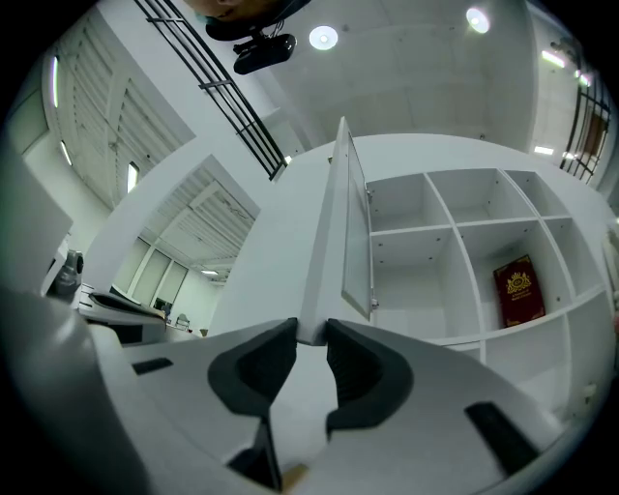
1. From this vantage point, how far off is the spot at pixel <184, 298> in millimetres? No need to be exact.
4848
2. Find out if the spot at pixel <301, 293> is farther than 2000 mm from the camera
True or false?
False
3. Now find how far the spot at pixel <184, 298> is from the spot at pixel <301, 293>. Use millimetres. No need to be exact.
6986
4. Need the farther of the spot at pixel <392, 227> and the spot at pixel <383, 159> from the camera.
spot at pixel <383, 159>
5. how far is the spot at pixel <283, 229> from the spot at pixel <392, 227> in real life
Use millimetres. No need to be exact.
805
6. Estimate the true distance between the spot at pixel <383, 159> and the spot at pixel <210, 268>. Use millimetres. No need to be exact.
5759
